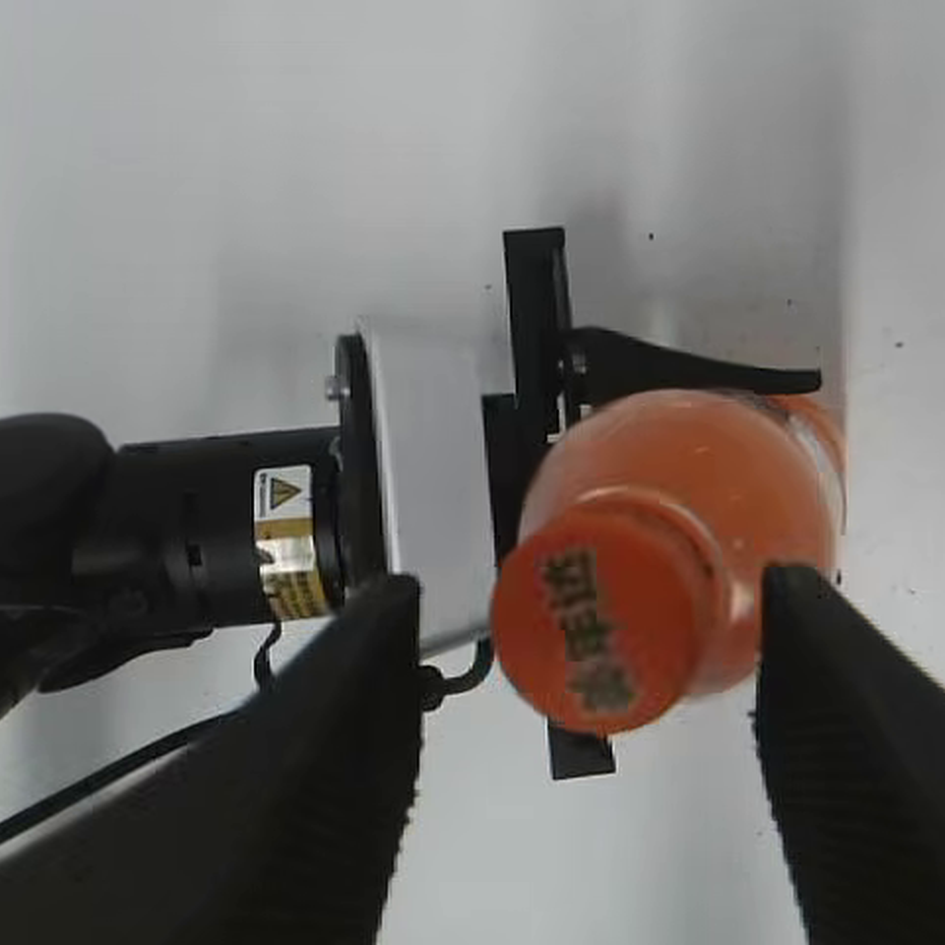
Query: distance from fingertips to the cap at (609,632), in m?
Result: That's about 0.002 metres.
